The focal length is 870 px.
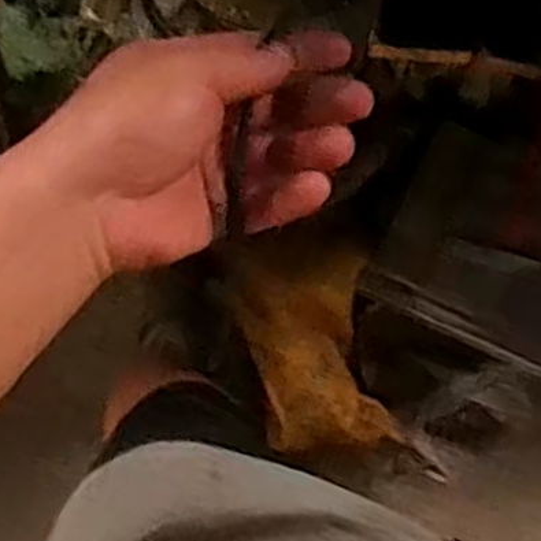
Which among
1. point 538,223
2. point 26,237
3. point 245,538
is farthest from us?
point 538,223

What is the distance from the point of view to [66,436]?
1.45 m

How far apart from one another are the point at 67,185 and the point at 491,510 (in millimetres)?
1271

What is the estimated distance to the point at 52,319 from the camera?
369 millimetres

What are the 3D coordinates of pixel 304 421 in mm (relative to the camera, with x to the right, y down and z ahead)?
(55, 239, 1420)

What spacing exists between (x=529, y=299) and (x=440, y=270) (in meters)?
0.15

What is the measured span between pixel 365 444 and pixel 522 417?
0.843 feet

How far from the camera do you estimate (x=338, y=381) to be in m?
1.36

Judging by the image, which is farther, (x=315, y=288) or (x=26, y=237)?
(x=315, y=288)

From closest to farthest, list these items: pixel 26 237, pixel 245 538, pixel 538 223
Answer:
1. pixel 26 237
2. pixel 245 538
3. pixel 538 223

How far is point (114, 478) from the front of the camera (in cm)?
70.1

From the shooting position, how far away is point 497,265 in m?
1.36

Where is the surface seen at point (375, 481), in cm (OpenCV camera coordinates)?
(17.1, 33.9, 144.8)

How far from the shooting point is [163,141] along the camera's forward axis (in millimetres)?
356

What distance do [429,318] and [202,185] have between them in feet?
3.42

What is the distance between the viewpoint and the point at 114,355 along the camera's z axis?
55.17 inches

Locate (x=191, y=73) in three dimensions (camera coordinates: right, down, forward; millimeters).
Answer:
(-33, -83, 360)

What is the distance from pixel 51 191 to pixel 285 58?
0.419ft

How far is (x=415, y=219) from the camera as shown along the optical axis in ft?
4.66

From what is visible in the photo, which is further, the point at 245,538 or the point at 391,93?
the point at 391,93

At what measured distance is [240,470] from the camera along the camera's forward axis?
673 mm

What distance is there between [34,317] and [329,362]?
3.350 ft

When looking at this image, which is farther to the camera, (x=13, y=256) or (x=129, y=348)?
(x=129, y=348)
